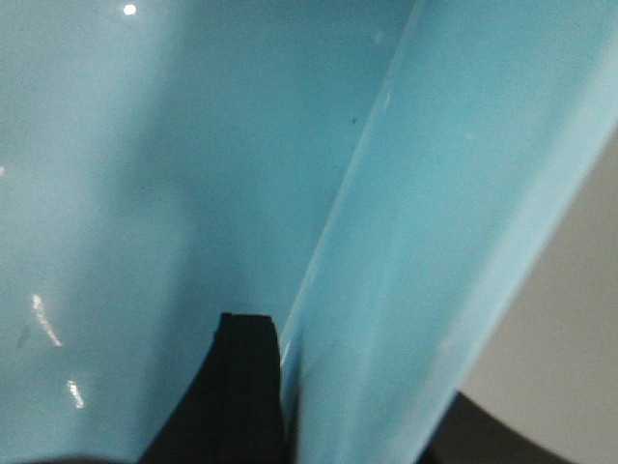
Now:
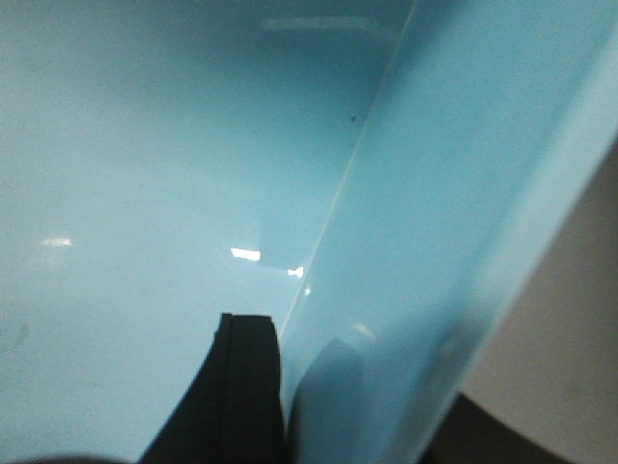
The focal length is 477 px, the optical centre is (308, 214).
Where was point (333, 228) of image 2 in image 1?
[333, 229]
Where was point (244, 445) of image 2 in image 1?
on the gripper
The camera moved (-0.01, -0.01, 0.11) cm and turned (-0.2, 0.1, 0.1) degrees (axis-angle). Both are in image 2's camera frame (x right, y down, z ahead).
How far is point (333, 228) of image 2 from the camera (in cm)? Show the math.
Same point in image 1: (333, 229)
Lens distortion: small
Without the rotation = (333, 229) rotated by (0.2, -0.1, -0.1) degrees = (332, 227)
Disparity in x = 332 - 333 = -1 px, too small to triangulate
Depth ≈ 14.5 cm
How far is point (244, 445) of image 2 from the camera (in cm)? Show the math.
Same point in image 1: it moves with the camera, so can't triangulate
Depth ≈ 7.0 cm
